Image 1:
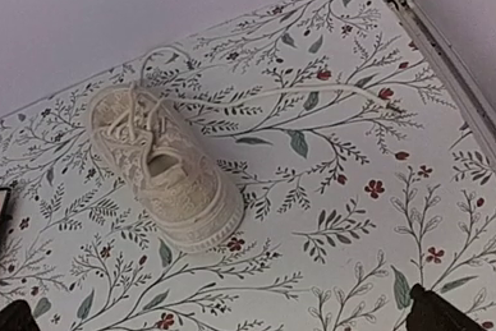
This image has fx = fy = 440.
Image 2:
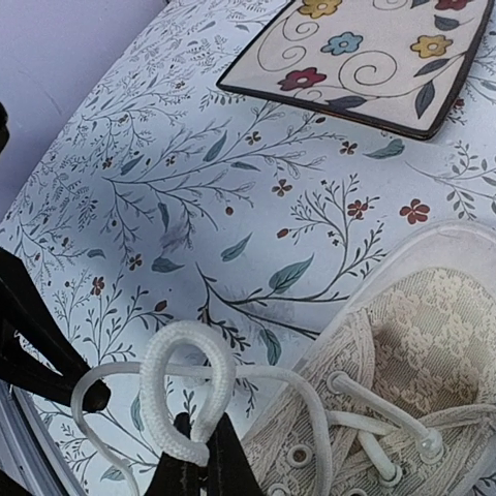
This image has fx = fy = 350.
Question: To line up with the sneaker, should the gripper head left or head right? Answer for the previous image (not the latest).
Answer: Left

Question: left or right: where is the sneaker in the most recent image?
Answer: Right

